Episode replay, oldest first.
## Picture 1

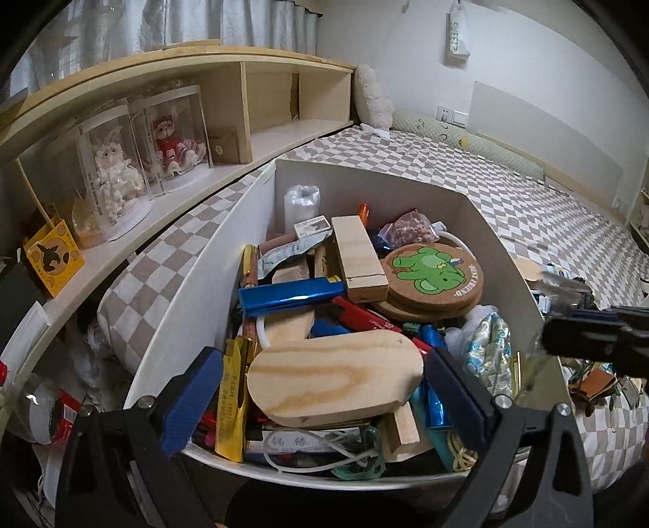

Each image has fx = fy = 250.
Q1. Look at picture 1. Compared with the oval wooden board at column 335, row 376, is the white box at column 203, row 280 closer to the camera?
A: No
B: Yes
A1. A: No

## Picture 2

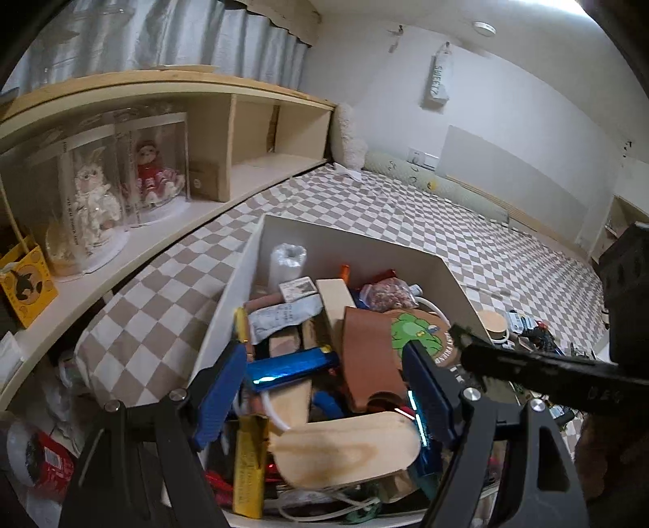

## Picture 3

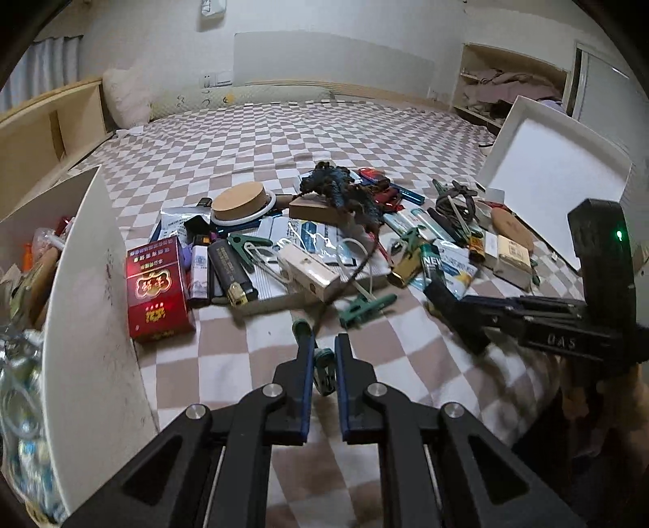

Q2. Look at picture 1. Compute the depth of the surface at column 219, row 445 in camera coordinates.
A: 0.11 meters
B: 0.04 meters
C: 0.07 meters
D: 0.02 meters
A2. A: 0.11 meters

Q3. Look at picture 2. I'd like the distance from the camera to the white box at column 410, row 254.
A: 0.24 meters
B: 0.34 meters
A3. B: 0.34 meters

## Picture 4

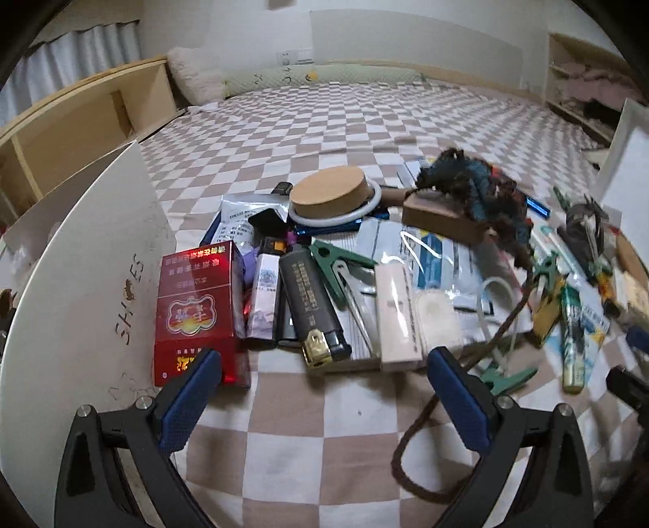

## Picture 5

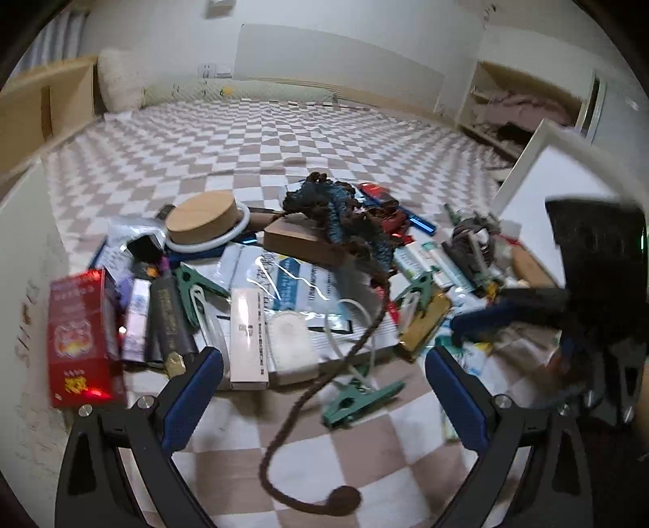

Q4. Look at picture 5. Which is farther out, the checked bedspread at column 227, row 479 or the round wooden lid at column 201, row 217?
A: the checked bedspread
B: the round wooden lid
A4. B: the round wooden lid

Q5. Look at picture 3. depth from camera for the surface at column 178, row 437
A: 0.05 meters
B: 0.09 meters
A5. A: 0.05 meters

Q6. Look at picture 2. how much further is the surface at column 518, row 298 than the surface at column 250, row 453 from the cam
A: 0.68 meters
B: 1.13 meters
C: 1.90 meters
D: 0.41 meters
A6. D: 0.41 meters

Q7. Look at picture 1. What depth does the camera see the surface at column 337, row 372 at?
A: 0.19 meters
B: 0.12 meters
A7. B: 0.12 meters

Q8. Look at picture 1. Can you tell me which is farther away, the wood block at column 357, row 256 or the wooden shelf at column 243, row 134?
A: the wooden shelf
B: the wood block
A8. A: the wooden shelf

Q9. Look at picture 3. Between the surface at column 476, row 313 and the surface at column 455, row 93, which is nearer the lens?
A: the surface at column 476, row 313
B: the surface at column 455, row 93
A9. A: the surface at column 476, row 313

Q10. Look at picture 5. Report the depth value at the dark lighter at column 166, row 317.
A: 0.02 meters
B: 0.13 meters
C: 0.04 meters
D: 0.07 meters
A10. B: 0.13 meters

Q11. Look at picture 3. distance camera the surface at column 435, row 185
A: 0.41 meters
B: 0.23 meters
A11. A: 0.41 meters

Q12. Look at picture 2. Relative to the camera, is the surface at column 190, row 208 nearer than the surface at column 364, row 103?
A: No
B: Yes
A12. B: Yes

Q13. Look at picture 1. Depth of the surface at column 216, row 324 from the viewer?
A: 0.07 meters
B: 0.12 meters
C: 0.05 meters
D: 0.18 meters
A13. D: 0.18 meters

